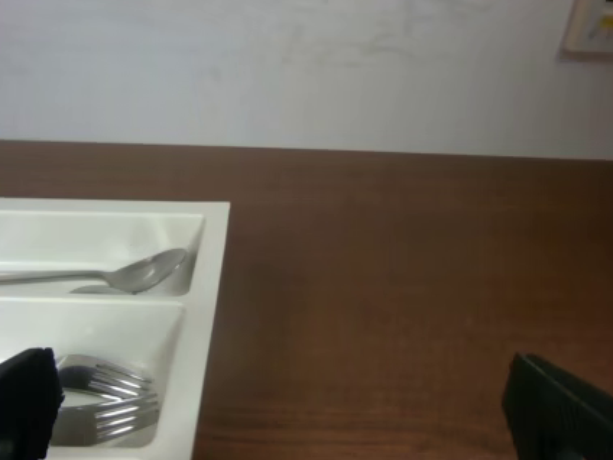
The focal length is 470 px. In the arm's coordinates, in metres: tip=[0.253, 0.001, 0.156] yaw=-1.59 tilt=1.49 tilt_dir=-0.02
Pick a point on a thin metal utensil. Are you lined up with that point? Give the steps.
Thin metal utensil: at (97, 423)
Where the gripper would land if lowered vertically: below the image
Gap right in the image ≈ -0.097 m
Gap up in the image ≈ 0.100 m
Image right, in the arm's axes = (cos(yaw), sin(yaw)) = (cos(-1.59), sin(-1.59)) = (-0.019, -1.000)
Image up, in the arm's axes = (-sin(yaw), cos(yaw)) = (1.000, -0.019)
Move = gap right · image right + gap up · image up = -0.097 · (-0.019, -1.000) + 0.100 · (1.000, -0.019) = (0.102, 0.095) m
Goal = tip + move = (0.253, 0.001) + (0.102, 0.095) = (0.355, 0.096) m
Length of the move = √(0.102² + 0.095²) = 0.139 m
Lined up (within 0.02 m)? 0.139 ≥ 0.02, so no
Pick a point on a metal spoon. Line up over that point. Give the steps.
Metal spoon: at (148, 271)
Where the gripper would land if lowered vertically: below the image
Gap right in the image ≈ -0.098 m
Gap up in the image ≈ 0.228 m
Image right, in the arm's axes = (cos(yaw), sin(yaw)) = (cos(-1.59), sin(-1.59)) = (-0.019, -1.000)
Image up, in the arm's axes = (-sin(yaw), cos(yaw)) = (1.000, -0.019)
Move = gap right · image right + gap up · image up = -0.098 · (-0.019, -1.000) + 0.228 · (1.000, -0.019) = (0.230, 0.094) m
Goal = tip + move = (0.253, 0.001) + (0.230, 0.094) = (0.483, 0.095) m
Length of the move = √(0.230² + 0.094²) = 0.248 m
Lined up before moving (within 0.02 m)? 0.248 ≥ 0.02, so no
